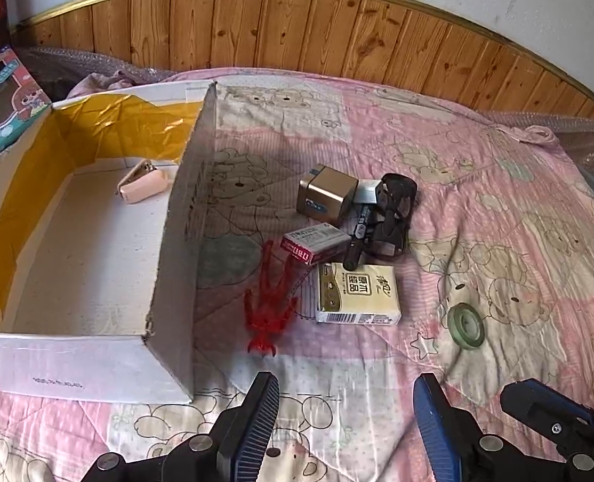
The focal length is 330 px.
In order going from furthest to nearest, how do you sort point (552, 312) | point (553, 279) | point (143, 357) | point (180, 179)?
point (553, 279)
point (552, 312)
point (180, 179)
point (143, 357)

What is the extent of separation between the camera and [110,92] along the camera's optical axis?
32.0cm

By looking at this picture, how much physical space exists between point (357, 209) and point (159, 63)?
1.844 feet

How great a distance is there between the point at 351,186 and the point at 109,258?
0.28m

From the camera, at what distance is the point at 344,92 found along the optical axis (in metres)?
0.63

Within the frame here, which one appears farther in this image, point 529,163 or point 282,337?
point 529,163

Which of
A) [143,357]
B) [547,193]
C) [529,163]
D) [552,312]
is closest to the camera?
[143,357]

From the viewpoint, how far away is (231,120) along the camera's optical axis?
1.654ft

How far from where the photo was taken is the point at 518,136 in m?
0.66

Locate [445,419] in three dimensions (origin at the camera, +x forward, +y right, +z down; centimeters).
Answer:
(7.8, 4.3, 5.2)

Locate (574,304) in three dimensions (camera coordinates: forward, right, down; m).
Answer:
(0.337, 0.392, 0.075)

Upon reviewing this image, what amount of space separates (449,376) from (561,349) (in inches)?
7.20

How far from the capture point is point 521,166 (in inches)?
22.57

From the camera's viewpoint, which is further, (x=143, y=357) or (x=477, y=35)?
(x=477, y=35)

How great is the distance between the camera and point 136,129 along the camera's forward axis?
36.9cm

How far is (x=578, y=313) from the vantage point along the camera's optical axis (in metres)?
0.33

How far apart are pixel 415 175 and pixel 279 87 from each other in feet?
1.10

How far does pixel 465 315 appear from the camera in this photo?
300 millimetres

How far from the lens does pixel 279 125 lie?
1.669ft

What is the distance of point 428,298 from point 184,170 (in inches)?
10.28

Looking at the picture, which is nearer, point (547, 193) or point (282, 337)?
point (282, 337)

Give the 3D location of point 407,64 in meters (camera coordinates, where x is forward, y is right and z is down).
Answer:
(0.611, 0.218, -0.395)

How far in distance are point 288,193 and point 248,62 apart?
40.1 cm
